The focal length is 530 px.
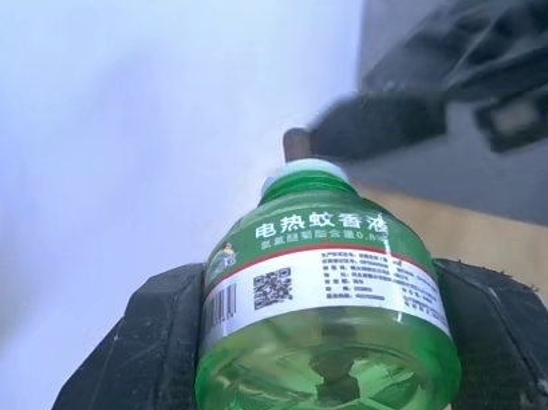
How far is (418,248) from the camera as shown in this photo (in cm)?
8.5

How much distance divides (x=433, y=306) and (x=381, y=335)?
11 millimetres

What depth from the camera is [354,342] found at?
2.77 inches

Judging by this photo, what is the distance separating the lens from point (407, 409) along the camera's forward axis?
3.34 inches

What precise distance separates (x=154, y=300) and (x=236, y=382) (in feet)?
0.056

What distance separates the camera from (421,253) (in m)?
0.085

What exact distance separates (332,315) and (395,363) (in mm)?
14

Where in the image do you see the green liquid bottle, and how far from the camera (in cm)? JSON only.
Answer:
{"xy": [324, 323], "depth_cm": 6.9}

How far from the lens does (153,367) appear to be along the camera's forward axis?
6.4cm

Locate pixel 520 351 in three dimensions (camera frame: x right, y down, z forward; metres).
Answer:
(0.030, 0.018, 0.065)

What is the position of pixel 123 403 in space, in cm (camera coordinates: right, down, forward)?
(-1.7, 2.3, 6.0)

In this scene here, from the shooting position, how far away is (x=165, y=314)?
0.075 metres

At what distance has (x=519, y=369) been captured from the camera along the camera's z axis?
6.3cm

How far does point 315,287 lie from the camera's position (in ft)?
0.231

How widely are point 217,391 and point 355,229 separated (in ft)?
0.103

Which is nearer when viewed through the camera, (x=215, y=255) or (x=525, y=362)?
(x=525, y=362)
